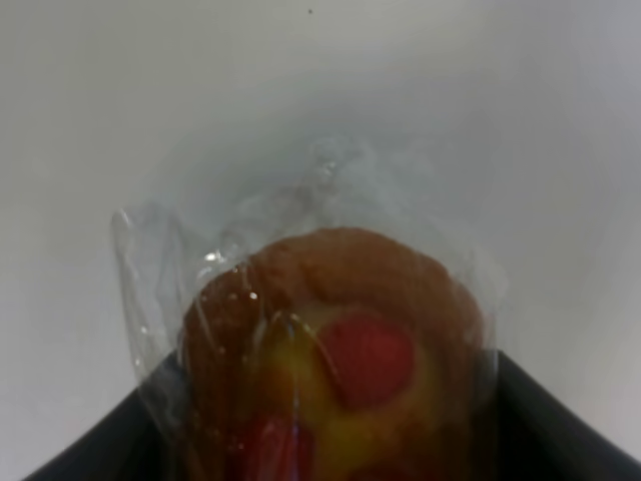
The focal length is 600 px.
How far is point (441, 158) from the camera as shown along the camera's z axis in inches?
8.09

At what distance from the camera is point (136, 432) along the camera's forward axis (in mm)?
87

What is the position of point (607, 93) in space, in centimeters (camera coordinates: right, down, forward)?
(10.0, -5.2, 21.1)

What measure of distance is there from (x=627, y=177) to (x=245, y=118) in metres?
0.133

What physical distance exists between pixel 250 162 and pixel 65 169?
5.8 centimetres

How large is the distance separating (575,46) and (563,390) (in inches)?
4.66

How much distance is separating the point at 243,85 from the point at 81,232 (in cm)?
7.0

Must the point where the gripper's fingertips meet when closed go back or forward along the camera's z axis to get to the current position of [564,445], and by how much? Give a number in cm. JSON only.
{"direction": "back", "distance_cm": 3.5}

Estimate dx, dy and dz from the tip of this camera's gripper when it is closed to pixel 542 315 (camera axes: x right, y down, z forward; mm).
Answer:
(73, -6, 90)

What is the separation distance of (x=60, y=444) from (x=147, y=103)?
0.362 feet

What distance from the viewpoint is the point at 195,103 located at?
0.196m

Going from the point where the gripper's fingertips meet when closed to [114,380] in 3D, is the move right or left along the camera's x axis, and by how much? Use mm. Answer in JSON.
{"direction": "left", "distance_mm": 69}

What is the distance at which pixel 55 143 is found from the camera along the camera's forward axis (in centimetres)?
19.1

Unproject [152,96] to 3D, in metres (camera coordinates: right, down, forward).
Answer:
(-0.053, -0.047, 0.194)

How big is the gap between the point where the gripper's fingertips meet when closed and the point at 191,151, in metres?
0.108

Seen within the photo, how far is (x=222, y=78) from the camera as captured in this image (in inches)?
7.76

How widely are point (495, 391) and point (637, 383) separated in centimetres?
13.4

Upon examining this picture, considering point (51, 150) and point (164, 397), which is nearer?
point (164, 397)

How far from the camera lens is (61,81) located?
7.63 inches

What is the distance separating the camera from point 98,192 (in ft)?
0.627

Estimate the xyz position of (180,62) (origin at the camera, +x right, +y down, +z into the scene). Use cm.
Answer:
(-4.4, -5.9, 19.6)

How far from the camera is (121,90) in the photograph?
0.634 feet

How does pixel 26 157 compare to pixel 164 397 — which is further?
pixel 26 157

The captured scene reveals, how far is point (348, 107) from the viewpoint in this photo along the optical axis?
0.660ft
